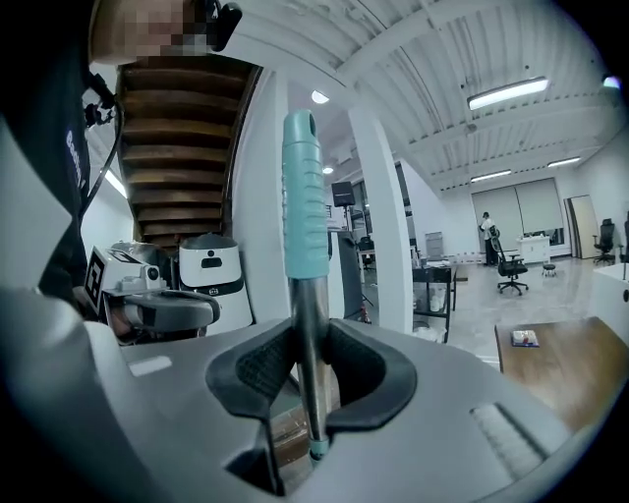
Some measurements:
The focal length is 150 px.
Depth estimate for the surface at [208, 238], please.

Its depth is about 106.7 centimeters.

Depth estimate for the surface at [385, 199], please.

Its depth is about 111.1 centimeters.

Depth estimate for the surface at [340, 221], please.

Its depth is about 764.1 centimeters.

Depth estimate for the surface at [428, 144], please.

Its depth is about 190.1 centimeters.

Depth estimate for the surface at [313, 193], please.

Its depth is about 8.1 centimeters.

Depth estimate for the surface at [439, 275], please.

Its depth is about 121.8 centimeters.

